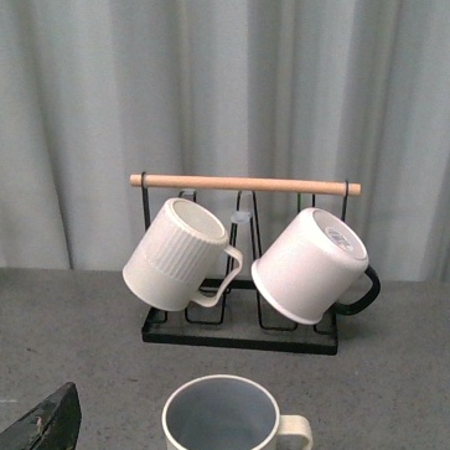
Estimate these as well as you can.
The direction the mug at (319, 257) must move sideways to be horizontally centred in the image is left.
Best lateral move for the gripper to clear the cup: right.
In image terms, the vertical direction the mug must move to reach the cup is down.
